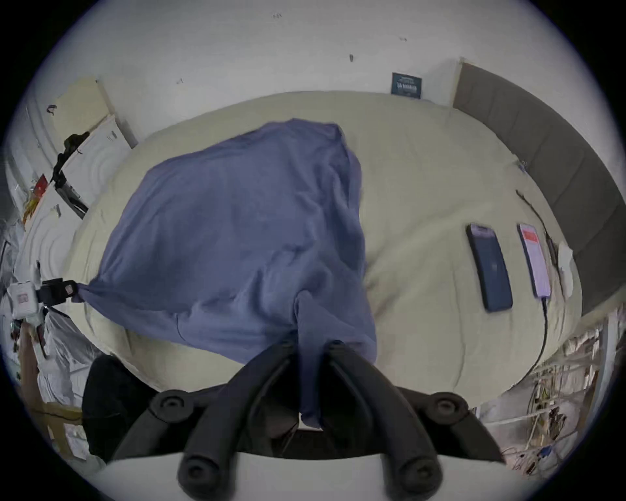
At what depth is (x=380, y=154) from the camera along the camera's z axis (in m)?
0.339

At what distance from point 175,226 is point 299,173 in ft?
0.845

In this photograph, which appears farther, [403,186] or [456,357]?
[403,186]

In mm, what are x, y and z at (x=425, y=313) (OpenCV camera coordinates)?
(139, 77, 194)

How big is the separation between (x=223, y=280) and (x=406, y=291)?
24.0 cm

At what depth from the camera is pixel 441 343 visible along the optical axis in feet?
0.569

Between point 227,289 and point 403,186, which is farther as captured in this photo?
point 403,186

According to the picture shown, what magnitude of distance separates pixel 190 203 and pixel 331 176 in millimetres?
283

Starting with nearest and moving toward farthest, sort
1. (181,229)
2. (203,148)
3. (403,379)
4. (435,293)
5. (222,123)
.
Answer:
1. (403,379)
2. (435,293)
3. (181,229)
4. (203,148)
5. (222,123)

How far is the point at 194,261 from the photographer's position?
0.824ft

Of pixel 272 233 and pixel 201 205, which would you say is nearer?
pixel 272 233

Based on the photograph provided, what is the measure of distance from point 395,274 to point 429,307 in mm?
62

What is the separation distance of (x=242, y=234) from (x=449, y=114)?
0.900m

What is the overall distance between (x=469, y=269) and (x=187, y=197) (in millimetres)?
535

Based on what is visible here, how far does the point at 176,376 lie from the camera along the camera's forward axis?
0.557 feet

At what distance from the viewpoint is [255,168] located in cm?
34.5

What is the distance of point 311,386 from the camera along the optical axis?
0.077 metres

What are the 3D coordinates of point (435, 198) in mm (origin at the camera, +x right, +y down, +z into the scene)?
(217, -93, 276)

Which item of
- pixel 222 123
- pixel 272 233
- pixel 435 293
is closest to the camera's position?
pixel 435 293

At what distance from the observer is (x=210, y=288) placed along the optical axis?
22.7 centimetres

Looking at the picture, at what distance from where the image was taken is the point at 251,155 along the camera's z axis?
372 millimetres

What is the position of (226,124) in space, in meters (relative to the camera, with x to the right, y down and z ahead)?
(-0.313, -0.457, 0.522)

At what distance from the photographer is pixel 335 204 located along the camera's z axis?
26.6 cm
